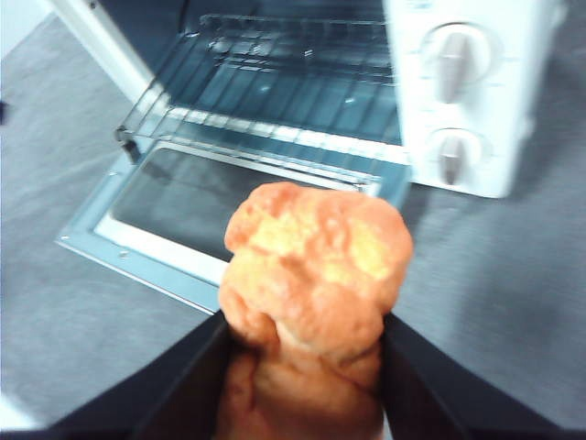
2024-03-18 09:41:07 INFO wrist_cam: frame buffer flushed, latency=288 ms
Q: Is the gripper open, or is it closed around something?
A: It looks closed around a lumpy orange-brown item.
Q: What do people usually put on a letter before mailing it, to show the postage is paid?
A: A postage stamp
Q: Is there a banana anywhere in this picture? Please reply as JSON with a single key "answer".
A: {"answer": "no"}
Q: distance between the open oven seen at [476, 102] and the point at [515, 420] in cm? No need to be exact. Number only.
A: 20
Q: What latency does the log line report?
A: The reported latency is 288 ms.
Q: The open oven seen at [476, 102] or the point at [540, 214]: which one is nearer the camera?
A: open oven seen at [476, 102]
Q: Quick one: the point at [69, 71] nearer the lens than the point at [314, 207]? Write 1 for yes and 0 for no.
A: 0
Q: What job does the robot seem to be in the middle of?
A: It seems to be moving a piece of food to or from a small toaster oven.
